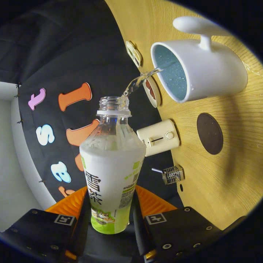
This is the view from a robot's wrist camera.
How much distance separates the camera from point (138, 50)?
41.7 centimetres
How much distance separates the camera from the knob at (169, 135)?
38.7 centimetres
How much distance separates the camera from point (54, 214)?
5.4 centimetres
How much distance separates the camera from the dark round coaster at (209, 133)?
19.4 centimetres
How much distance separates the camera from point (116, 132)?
9.0 centimetres
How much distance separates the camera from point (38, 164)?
90.0 centimetres
